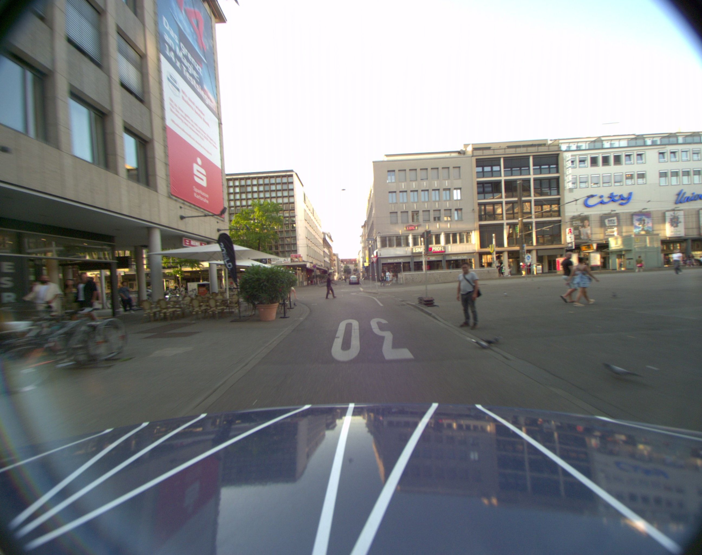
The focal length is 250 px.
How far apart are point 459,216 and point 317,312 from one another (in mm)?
34126

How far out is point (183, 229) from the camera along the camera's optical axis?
11786mm

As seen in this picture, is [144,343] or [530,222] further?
[530,222]

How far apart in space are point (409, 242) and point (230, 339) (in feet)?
113

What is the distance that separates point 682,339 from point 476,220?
120 ft

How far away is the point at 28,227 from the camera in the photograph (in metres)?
8.70

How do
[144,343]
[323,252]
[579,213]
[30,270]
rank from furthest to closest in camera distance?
[323,252], [579,213], [30,270], [144,343]

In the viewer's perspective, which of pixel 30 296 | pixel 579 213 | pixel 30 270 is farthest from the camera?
pixel 579 213

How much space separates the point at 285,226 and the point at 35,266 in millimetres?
30253

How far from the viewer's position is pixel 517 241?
124 ft

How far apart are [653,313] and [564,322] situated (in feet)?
8.24

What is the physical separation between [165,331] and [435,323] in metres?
8.71

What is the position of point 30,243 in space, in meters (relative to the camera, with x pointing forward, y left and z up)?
(9.86, 12.88, 1.45)

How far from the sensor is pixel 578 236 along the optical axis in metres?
37.4

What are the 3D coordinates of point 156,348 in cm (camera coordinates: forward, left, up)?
(605, 481, -166)

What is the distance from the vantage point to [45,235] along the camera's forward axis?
30.0 feet

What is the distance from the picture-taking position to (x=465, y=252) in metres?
38.2

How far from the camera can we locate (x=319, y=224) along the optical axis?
61.3m

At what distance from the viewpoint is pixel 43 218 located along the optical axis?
790cm

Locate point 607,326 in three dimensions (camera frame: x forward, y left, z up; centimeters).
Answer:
(592, -613, -111)

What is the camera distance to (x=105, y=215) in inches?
321

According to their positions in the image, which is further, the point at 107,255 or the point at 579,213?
the point at 579,213

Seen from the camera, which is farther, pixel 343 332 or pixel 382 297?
pixel 382 297
